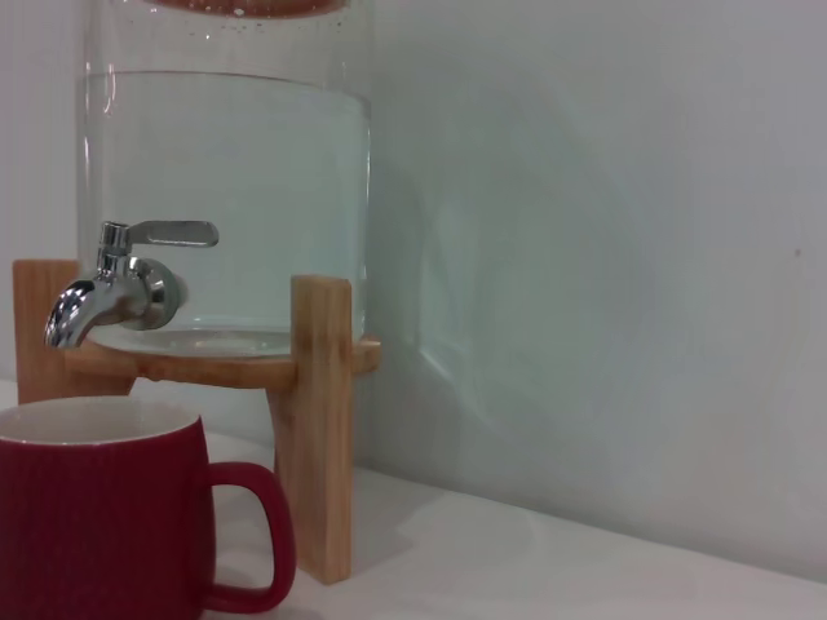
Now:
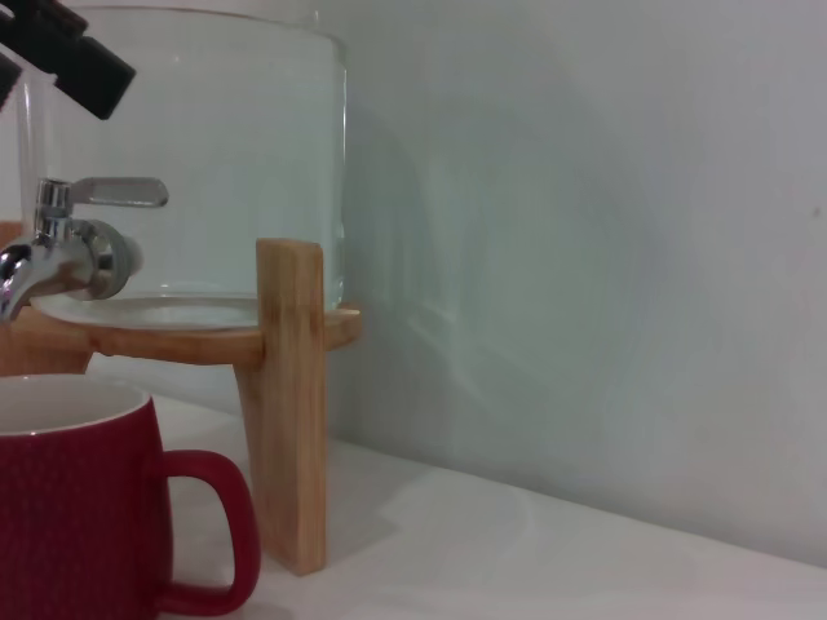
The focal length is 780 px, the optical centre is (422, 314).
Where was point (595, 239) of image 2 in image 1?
[596, 276]
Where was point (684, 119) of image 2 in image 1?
[675, 168]
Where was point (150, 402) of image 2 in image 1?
[199, 420]
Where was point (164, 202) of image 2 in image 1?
[215, 242]
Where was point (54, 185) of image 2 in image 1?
[116, 227]
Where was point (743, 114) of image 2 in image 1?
[729, 163]
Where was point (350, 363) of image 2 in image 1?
[369, 393]
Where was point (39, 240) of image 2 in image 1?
[100, 276]
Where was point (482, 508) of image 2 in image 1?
[494, 527]
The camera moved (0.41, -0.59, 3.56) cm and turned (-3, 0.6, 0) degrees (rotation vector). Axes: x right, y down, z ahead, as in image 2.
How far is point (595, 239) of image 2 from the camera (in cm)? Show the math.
Same point in image 1: (596, 276)
Lens distortion: small
Without the rotation = (596, 276) rotated by (3, -0.6, 0) degrees = (588, 235)
Parallax in x = 588 − 595 = -7 px, too small to triangulate
Depth ≈ 41.2 cm
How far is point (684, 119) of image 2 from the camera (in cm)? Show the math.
Same point in image 1: (675, 168)
Lens distortion: small
Without the rotation = (675, 168) rotated by (3, -0.6, 0) degrees = (669, 126)
Parallax in x = 669 − 684 = -15 px
Pixels from centre = 669 − 422 = 247 px
Depth = (focal length × move right − pixels from centre × move ahead) ÷ parallax = (780 × 0.41 − 247 × 3.56) ÷ (-15) = (319.8 − 879.32) ÷ (-15) = -559.52 ÷ (-15) = 37.3 cm
